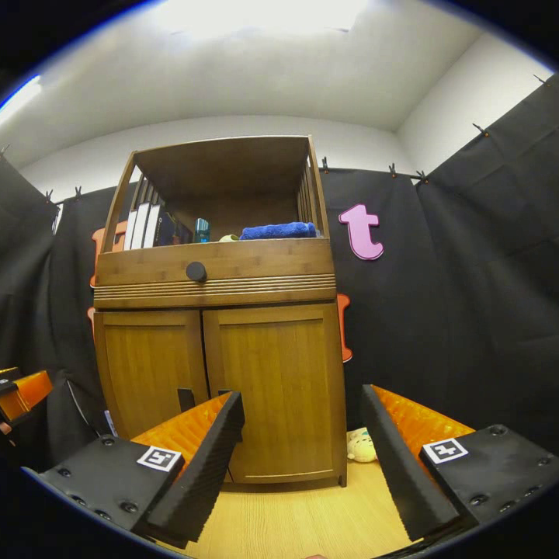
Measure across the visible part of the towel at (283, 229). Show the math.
Physical size ≈ 17.1 cm
Edges: (242, 231), (315, 229)
Apparent size = √((315 − 242)² + (231 − 229)²) = 73 px
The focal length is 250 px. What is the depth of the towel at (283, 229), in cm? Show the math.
Distance = focal length × physical size ÷ apparent size = 250 × 17.1 ÷ 73 = 58.6 cm
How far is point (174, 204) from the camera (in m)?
0.88
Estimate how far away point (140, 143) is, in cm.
149.9
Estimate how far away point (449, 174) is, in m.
0.93
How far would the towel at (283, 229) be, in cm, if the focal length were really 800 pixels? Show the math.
Distance = focal length × physical size ÷ apparent size = 800 × 17.1 ÷ 73 = 187.4 cm
